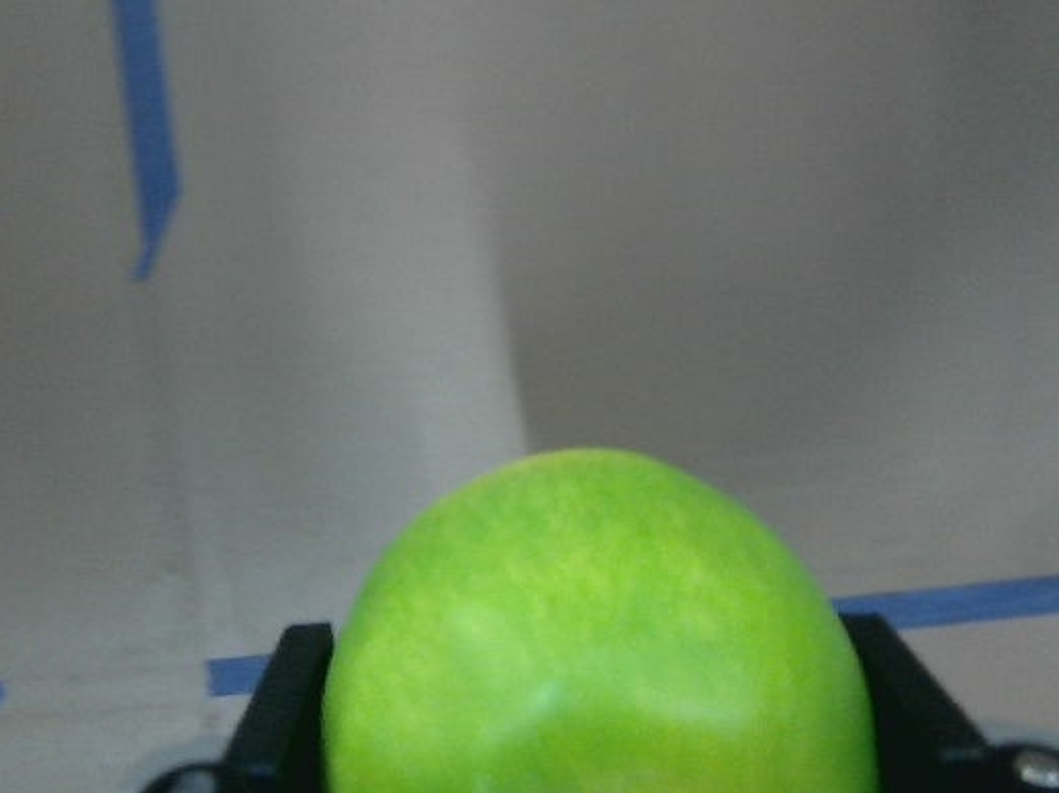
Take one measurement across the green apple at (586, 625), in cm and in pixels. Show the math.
Physical size ~ 7.3 cm
Edges: (346, 625), (841, 625)
Apparent size = 841 - 346 = 495 px
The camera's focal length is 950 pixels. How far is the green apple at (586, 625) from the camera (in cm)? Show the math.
Depth = focal length * physical size / apparent size = 950 * 7.3 / 495 = 14.0 cm
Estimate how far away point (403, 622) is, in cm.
13.4
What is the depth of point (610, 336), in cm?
21.7
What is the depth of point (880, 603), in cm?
22.7
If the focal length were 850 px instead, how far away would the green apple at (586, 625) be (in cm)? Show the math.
Depth = focal length * physical size / apparent size = 850 * 7.3 / 495 = 12.5 cm
